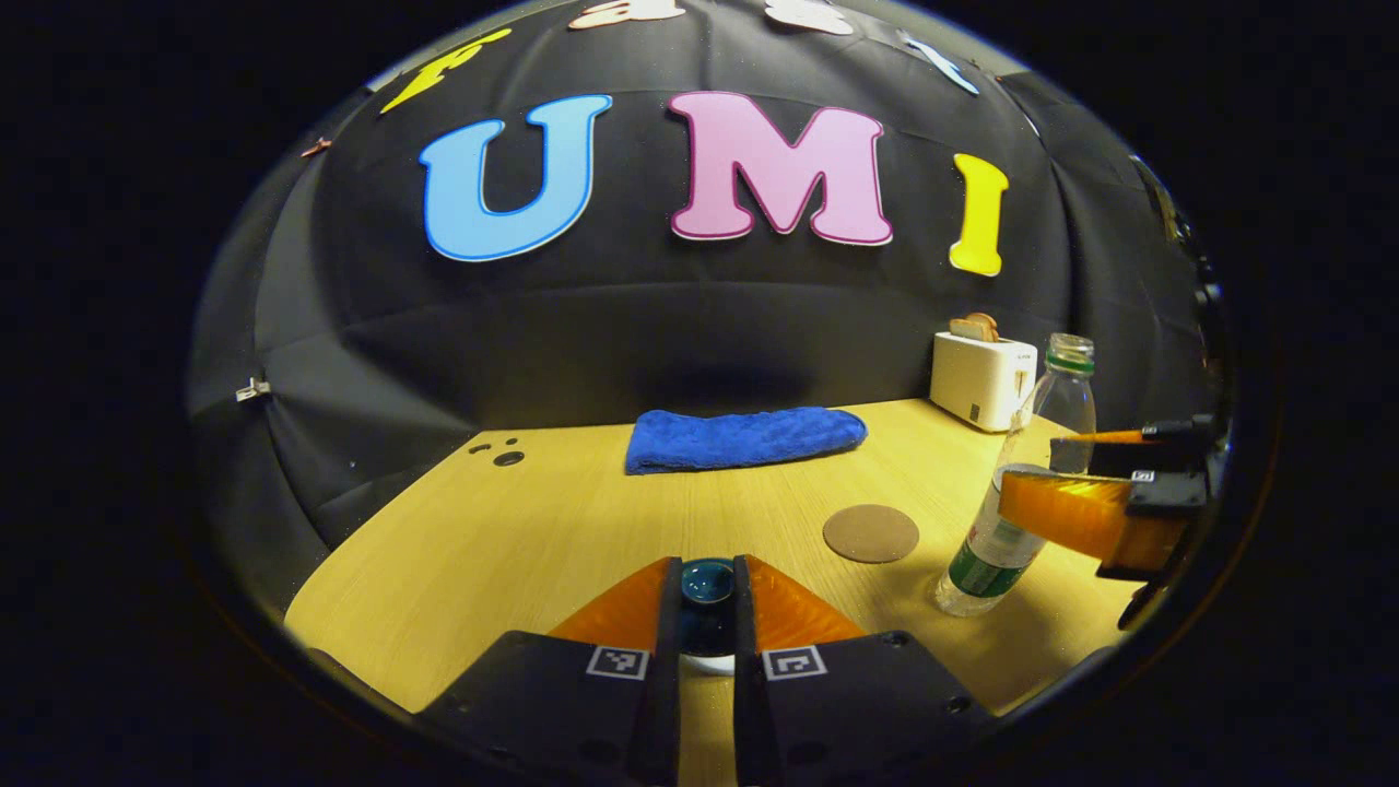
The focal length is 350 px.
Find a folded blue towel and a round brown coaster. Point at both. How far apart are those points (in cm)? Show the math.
Folded blue towel: pixel (745, 437), depth ~ 51.2 cm
Round brown coaster: pixel (870, 533), depth ~ 27.7 cm
Offset across the image ~ 12.2 cm
Depth offset = 51.2 - 27.7 = 23.5 cm
Distance = sqrt(offset across the image**2 + depth offset**2) = sqrt(12.2**2 + 23.5**2) = 26.5 cm
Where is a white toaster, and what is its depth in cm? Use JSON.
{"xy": [980, 380], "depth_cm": 44.0}
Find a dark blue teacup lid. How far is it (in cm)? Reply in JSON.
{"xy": [706, 582], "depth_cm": 11.9}
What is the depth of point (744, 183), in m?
0.431
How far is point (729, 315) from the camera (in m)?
0.532
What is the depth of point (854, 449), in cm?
46.5
